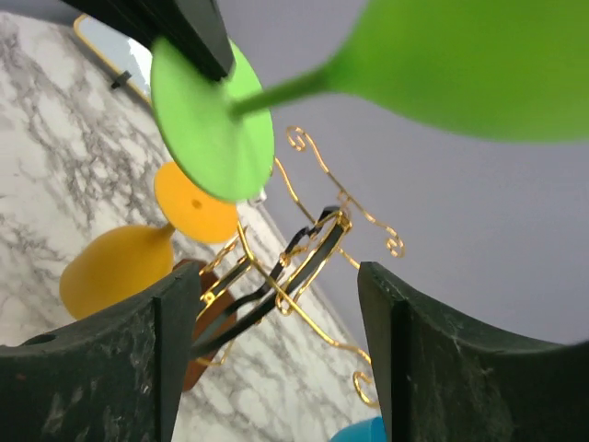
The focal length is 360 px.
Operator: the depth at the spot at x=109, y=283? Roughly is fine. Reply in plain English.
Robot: Along the camera's viewing axis, the spot at x=109, y=283 is 299 millimetres out.
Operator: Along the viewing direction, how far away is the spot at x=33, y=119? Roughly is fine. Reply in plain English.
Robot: The z-distance from the camera to the spot at x=33, y=119 is 493 millimetres.
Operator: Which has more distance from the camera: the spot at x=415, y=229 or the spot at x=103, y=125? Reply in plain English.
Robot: In terms of distance to the camera, between the spot at x=103, y=125 and the spot at x=415, y=229 the larger belongs to the spot at x=415, y=229.
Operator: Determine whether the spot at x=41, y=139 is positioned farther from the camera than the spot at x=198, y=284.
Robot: Yes
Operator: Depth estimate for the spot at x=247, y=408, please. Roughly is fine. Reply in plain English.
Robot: The spot at x=247, y=408 is at a depth of 532 millimetres.
